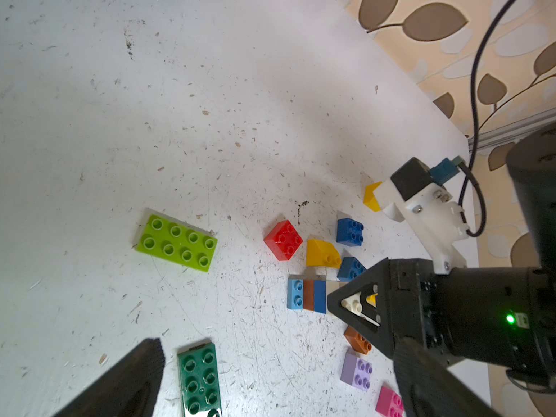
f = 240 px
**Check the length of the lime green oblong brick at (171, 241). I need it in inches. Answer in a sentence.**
A ruler laid along the lime green oblong brick at (171, 241) would read about 2.5 inches.

